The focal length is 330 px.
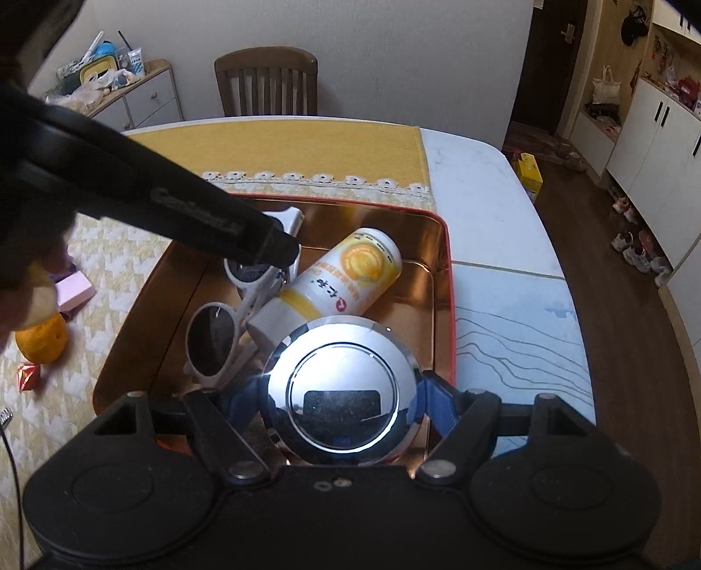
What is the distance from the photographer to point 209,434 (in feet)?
0.22

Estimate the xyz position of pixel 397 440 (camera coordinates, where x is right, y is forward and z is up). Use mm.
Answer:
(20, 112, -52)

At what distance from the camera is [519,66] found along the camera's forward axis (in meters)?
0.77

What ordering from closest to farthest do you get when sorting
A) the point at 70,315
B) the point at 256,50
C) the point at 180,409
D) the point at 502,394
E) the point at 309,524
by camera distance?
the point at 309,524, the point at 180,409, the point at 502,394, the point at 70,315, the point at 256,50

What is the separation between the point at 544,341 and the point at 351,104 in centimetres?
107.4

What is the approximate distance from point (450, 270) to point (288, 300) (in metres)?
0.09

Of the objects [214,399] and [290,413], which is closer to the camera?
[214,399]

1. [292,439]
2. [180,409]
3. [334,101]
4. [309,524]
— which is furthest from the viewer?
[334,101]

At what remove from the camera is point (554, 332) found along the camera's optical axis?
0.23m

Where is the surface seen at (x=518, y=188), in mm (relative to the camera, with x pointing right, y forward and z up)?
(218, 348, 139)

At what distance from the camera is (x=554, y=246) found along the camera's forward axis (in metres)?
1.35

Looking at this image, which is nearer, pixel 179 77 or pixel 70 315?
pixel 70 315

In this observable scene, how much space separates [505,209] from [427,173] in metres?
0.10

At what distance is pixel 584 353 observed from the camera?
0.21 m

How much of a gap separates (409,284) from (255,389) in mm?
155

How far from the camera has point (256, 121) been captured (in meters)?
0.44

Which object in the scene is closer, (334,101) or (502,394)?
(502,394)

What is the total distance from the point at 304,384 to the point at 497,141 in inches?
49.59

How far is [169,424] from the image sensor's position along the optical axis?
0.260 feet

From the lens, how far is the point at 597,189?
175.5cm

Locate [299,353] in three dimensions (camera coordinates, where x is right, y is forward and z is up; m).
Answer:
(-0.017, 0.124, -0.021)

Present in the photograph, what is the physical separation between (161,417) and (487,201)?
355mm

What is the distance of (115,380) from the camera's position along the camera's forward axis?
0.15 meters
